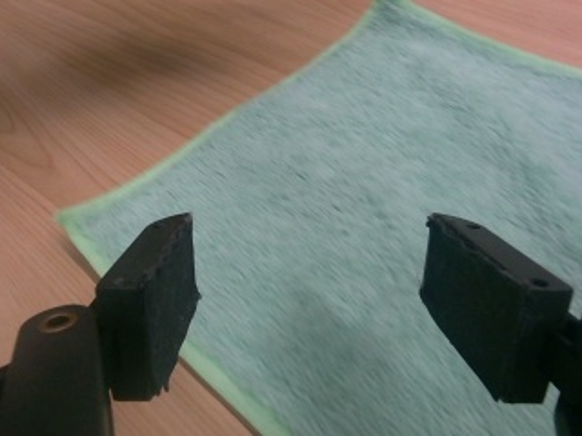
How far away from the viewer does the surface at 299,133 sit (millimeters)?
About 200 mm
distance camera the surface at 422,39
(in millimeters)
About 258 mm
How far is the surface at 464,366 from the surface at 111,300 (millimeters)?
About 114 mm
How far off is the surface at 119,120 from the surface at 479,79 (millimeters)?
About 203 mm
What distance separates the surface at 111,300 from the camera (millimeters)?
About 64 mm
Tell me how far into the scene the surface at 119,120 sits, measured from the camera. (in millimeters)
About 206 mm
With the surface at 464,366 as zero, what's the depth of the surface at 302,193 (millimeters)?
About 45 mm
